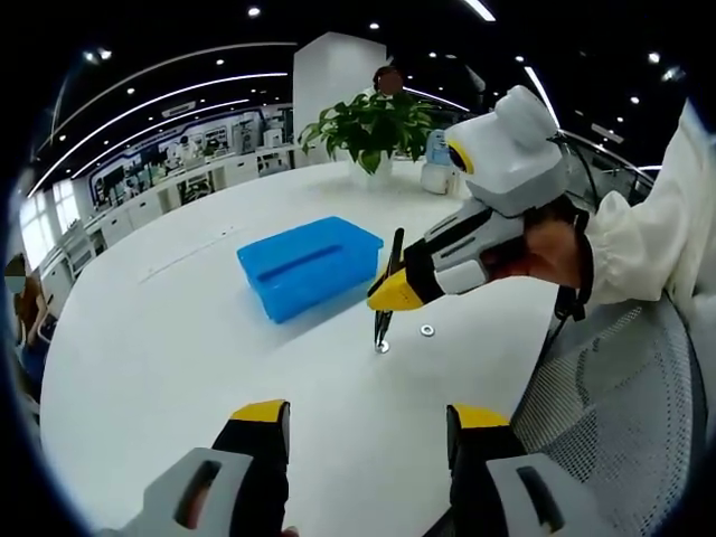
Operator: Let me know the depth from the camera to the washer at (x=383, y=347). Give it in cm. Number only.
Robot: 23.6
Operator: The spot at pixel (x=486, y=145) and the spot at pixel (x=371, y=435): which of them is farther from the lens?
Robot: spot at pixel (x=371, y=435)
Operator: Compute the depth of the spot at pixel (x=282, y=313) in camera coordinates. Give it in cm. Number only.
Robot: 24.9
